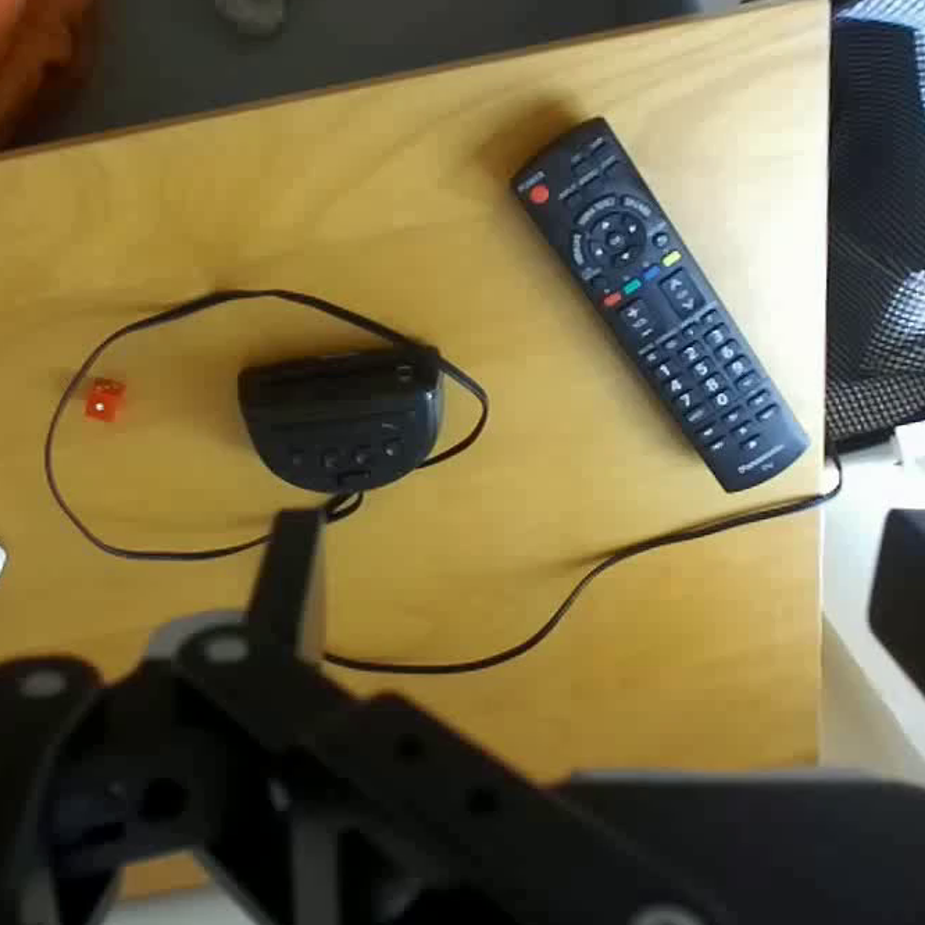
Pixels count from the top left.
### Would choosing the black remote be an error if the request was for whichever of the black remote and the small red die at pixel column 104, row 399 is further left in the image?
Yes.

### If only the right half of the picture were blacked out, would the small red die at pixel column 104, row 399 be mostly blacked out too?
No.

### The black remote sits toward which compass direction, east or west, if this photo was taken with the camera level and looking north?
East.

